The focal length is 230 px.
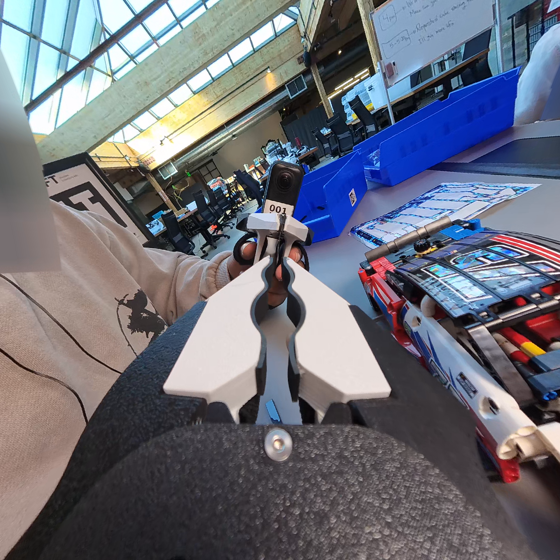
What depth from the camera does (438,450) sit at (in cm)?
5.2

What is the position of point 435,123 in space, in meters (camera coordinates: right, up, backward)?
(0.325, 0.327, -0.491)

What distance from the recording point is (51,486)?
0.601 feet

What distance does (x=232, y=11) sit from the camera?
3.932m

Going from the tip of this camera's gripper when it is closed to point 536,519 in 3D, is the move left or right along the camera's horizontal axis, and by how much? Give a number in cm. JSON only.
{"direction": "right", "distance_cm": 11.4}

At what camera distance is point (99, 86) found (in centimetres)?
494.3

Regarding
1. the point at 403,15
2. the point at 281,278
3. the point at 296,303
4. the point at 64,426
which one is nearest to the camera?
the point at 296,303

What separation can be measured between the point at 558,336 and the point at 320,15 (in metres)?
7.477

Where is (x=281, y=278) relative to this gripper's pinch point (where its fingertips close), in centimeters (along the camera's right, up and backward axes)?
(0.1, -1.4, 2.4)

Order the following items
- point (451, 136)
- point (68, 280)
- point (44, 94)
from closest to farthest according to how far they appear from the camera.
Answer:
point (68, 280) → point (451, 136) → point (44, 94)

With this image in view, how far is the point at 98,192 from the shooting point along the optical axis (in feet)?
2.282

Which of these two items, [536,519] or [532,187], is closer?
[536,519]

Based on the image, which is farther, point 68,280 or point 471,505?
point 68,280

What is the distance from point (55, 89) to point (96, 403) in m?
6.587

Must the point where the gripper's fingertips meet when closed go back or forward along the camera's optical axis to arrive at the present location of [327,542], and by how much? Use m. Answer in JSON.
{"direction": "back", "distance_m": 0.115}

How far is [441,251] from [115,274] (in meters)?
0.393

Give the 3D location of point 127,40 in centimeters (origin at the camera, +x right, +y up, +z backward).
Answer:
(-295.9, 465.0, -457.0)

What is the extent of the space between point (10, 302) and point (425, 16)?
3375 mm

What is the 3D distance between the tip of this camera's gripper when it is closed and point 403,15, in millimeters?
3246

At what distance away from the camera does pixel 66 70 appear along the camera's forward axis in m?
4.446

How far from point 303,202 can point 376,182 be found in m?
0.209

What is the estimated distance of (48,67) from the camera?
4.267 meters

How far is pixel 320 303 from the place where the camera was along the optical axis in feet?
0.312

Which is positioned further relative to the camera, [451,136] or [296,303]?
[451,136]

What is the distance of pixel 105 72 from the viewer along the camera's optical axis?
4864 millimetres

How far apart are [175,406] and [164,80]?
231.65 inches

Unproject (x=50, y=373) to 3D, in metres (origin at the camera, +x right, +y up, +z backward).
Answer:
(-0.214, -0.087, -0.219)
